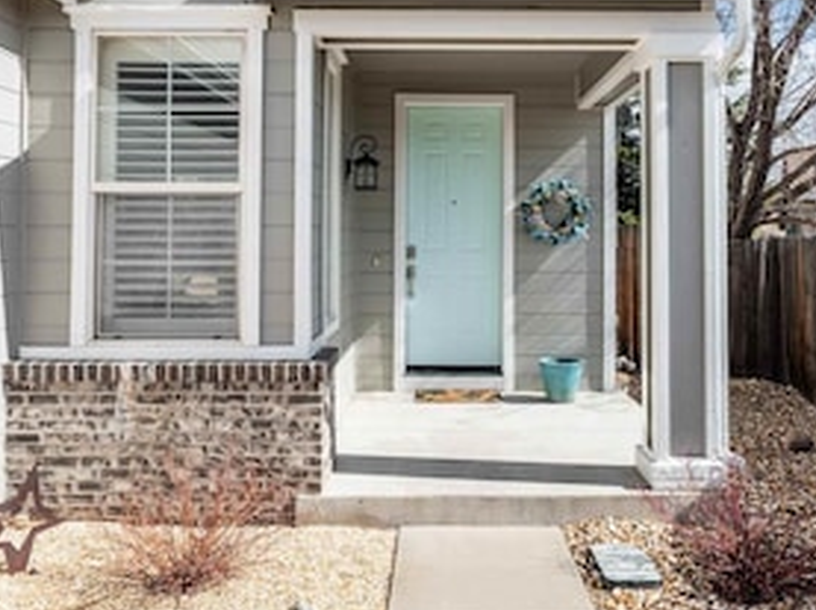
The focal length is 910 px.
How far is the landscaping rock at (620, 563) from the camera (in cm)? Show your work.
Edges: (588, 565), (657, 565)
Actual span ≈ 32.0 cm
Span in the image = 657 - 588 = 69 px
Depth = focal length × actual span / span in the image = 910 × 32.0 / 69 = 422.0 cm
